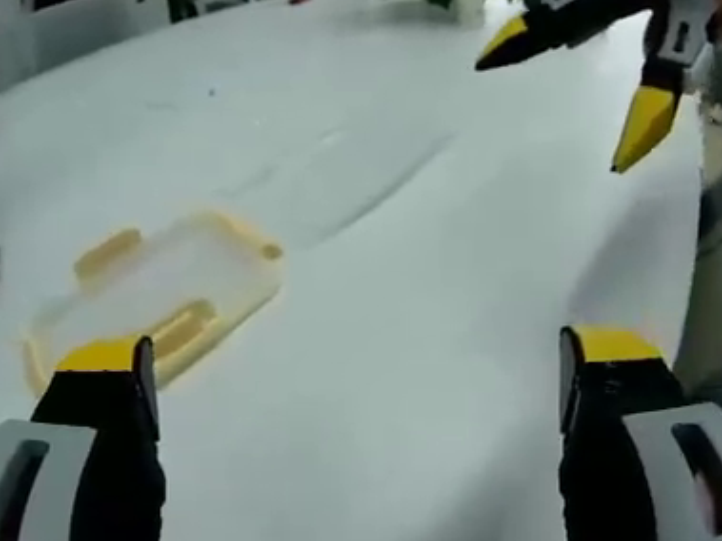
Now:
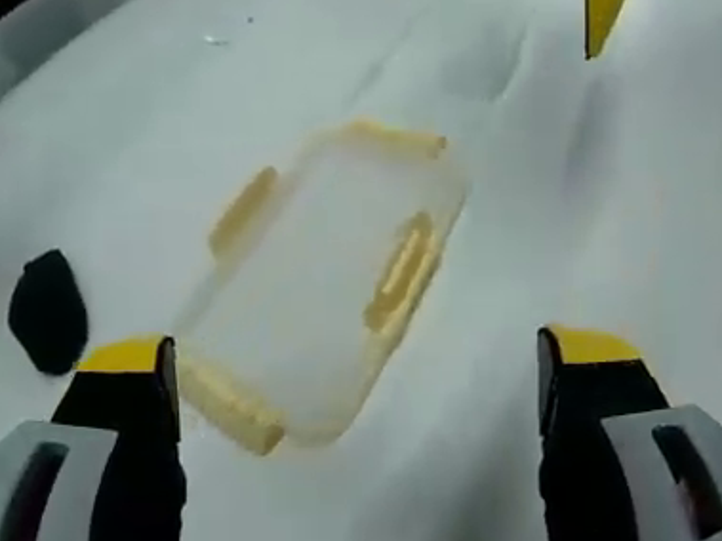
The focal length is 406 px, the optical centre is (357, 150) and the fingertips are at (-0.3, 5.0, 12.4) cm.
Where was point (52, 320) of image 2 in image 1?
out of view
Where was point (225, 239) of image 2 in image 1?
[89, 270]
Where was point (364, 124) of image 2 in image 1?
[224, 218]
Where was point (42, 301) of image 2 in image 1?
out of view
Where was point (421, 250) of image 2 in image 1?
[194, 328]
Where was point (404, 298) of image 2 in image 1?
[173, 353]
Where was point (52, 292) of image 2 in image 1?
out of view
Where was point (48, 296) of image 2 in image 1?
out of view
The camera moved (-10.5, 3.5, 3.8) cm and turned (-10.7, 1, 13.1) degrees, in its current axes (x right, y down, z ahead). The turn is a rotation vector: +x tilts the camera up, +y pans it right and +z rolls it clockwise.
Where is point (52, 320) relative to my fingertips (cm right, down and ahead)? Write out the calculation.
In image 1: out of view, so can't triangulate
Depth by eye ≈ 19.3 cm
Right of the camera ≈ -20.1 cm
Down from the camera ≈ 11.3 cm
Offset = (right, down, depth) − fingertips = (-20.1, 11.3, 19.3) − (-0.3, 5.0, 12.4) = (-19.8, 6.3, 6.9) cm
Between the fingers? no
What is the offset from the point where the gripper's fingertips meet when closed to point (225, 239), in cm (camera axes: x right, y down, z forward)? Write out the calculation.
In image 1: (89, 270)
Lens distortion: too large to triangulate
Depth by eye ≈ 20.9 cm
Right of the camera ≈ -7.2 cm
Down from the camera ≈ 4.8 cm
Offset = (right, down, depth) − fingertips = (-7.2, 4.8, 20.9) − (-0.3, 5.0, 12.4) = (-6.9, -0.2, 8.5) cm
Between the fingers? no
